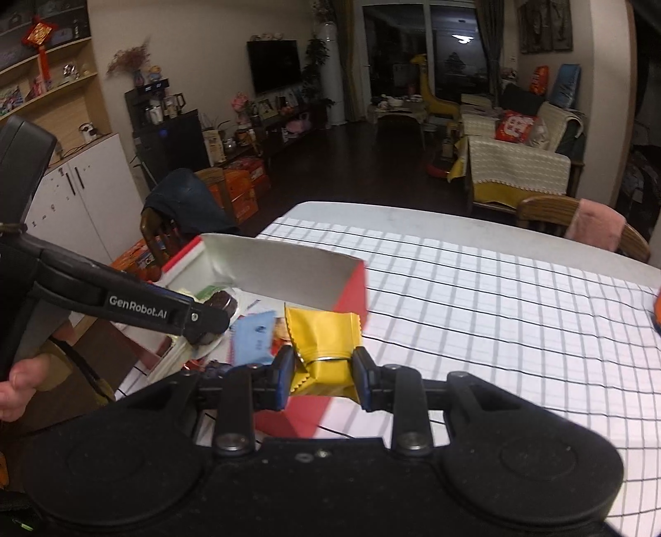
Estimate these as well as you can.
I'd like to know the distance between the box located at (281, 272) and the dark garment located at (186, 203). I need it in inches. Roughly is fine. Don't use digits.
twenty-five inches
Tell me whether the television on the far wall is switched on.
No, it's off.
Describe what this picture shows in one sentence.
A gripper holds a shiny yellow packet by an open red and white box on a table with a checked cloth, with a second gripper device at the left and a living room behind.
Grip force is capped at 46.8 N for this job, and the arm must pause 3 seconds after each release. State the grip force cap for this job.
46.8 N
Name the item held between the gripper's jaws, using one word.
Packet
